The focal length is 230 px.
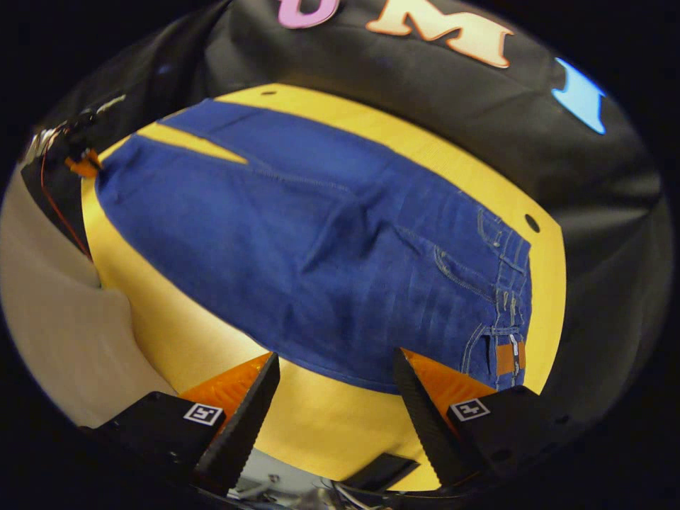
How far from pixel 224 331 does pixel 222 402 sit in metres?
0.132

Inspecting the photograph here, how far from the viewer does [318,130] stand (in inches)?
14.87

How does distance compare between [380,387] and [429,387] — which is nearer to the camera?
[429,387]

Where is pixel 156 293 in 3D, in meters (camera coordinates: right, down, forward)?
(-0.207, 0.048, 0.190)

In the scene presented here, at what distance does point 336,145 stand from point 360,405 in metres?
0.421

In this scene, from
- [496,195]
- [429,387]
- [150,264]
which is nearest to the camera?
[429,387]

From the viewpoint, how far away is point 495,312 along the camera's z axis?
0.222 meters

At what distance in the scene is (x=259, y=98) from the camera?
1.558ft

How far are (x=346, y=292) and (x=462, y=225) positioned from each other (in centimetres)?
20.9

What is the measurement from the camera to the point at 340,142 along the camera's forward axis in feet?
1.189

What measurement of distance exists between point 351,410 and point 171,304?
22.1 cm

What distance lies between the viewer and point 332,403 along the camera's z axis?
0.168m

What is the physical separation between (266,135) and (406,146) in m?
0.276

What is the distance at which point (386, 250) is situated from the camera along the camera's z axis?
0.820ft

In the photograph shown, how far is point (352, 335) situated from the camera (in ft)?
0.658

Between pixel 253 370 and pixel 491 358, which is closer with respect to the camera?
pixel 253 370

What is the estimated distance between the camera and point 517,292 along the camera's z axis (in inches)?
9.64

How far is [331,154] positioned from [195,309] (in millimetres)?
319

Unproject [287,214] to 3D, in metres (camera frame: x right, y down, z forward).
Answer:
(-0.061, -0.053, 0.256)

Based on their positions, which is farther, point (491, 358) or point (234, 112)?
point (234, 112)

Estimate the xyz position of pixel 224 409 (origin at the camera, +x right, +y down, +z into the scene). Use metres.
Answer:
(-0.048, 0.072, 0.063)

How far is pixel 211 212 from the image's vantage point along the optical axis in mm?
246

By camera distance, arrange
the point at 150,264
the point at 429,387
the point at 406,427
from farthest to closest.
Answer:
1. the point at 150,264
2. the point at 406,427
3. the point at 429,387
